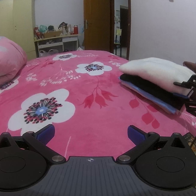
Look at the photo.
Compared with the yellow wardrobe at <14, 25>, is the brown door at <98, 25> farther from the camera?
Yes
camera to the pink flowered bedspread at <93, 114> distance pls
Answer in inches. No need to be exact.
14 in
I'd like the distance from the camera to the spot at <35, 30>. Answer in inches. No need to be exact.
63 in
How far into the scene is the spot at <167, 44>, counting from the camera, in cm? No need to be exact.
112 cm
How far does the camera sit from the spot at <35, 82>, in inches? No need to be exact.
21 in
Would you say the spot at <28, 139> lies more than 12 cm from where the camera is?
No
